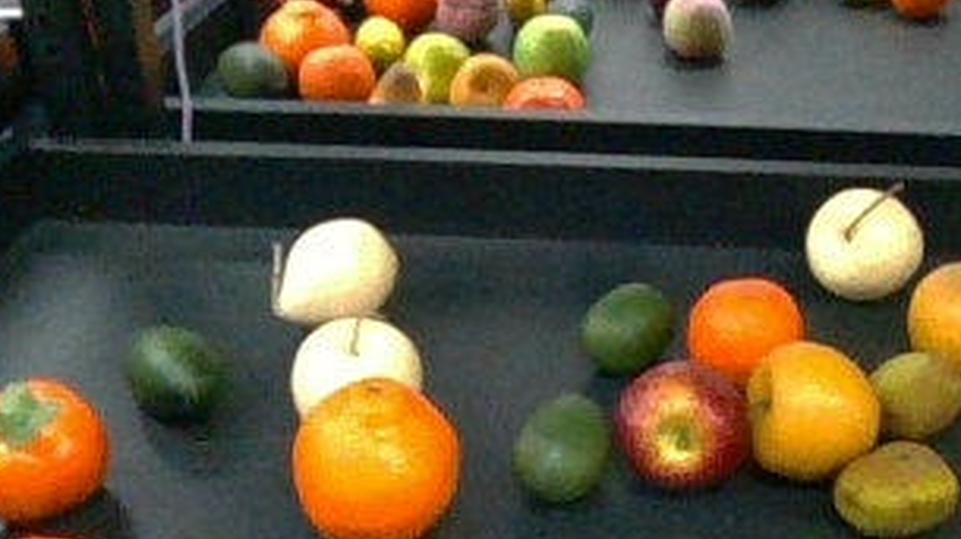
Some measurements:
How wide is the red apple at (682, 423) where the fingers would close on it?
Around 3.2 in.
